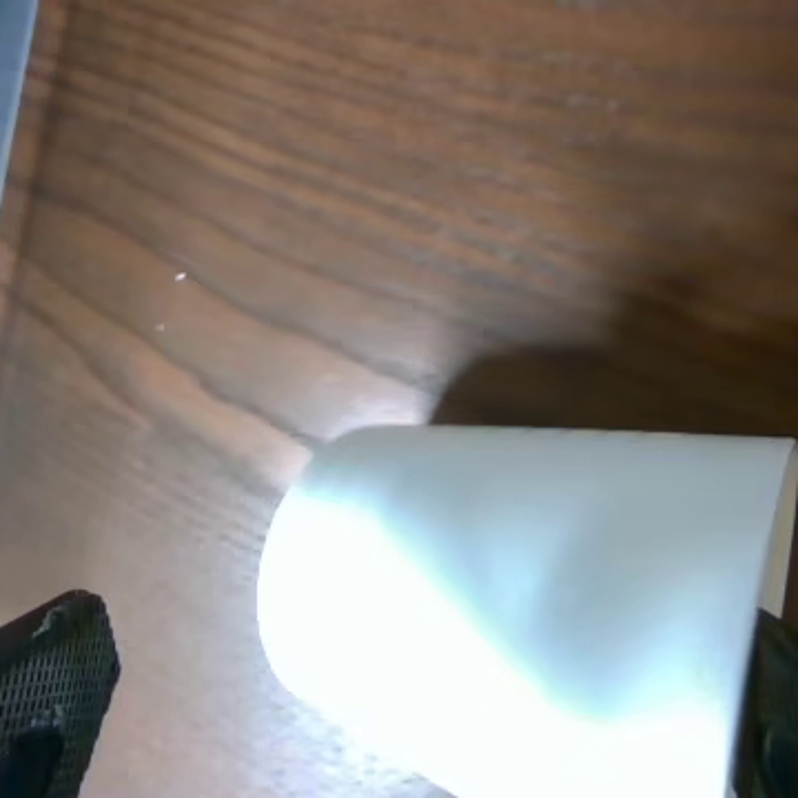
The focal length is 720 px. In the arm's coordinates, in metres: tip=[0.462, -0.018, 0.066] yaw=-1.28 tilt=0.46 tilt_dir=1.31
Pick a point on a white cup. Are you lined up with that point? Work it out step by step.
White cup: at (524, 575)
Where the gripper would land: (434, 621)
Error right in the image: about 0.012 m
Error up in the image: about 0.008 m
Image right, in the arm's axes = (cos(yaw), sin(yaw)) = (cos(-1.28), sin(-1.28)) = (0.287, -0.958)
Image up, in the arm's axes = (-sin(yaw), cos(yaw)) = (0.958, 0.287)
Move = error right * image right + error up * image up = 0.012 * (0.287, -0.958) + 0.008 * (0.958, 0.287) = (0.011, -0.009) m
Target = tip + move = (0.462, -0.018) + (0.011, -0.009) = (0.473, -0.027) m
Distance to move = sqrt(0.011^2 + (-0.009)^2) = 0.014 m
Lined up (within 0.02 m)? 0.014 < 0.02, so yes
